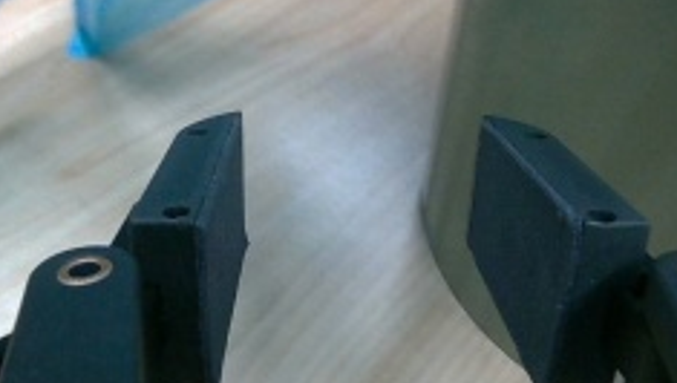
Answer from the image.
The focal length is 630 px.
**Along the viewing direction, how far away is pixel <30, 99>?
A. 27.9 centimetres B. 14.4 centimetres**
A

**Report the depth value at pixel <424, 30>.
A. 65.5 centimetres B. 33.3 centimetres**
B

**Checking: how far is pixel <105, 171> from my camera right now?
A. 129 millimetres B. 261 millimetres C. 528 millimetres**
B

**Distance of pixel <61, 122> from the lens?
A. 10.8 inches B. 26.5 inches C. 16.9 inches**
A

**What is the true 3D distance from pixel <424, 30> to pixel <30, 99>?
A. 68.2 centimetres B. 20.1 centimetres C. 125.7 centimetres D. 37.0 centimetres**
B

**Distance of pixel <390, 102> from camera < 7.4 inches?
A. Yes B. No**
B

